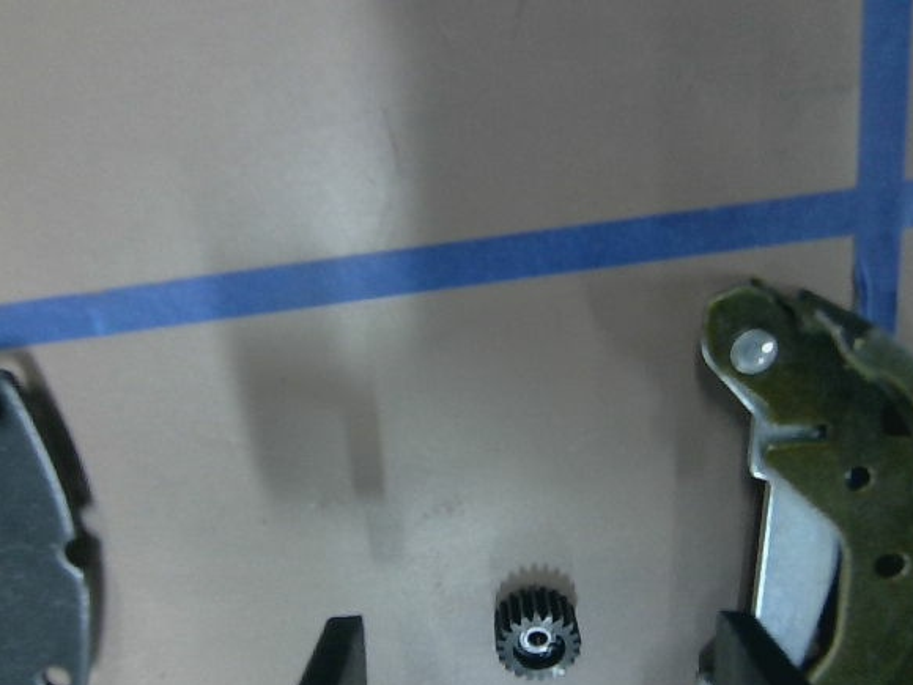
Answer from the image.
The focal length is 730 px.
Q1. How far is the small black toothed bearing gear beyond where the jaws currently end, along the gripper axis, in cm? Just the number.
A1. 2.4

